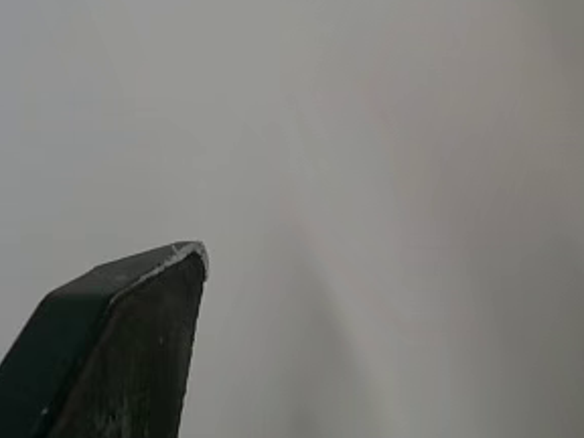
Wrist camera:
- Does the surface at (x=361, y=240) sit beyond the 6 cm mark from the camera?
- yep
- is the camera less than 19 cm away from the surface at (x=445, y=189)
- yep
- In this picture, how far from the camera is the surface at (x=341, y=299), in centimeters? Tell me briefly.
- The camera is 13.8 cm from the surface at (x=341, y=299).
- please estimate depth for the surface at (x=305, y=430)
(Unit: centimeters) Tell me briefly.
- I'd say 13.1 cm.
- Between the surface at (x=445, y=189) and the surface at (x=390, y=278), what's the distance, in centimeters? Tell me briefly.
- Looks like 1.9 cm.
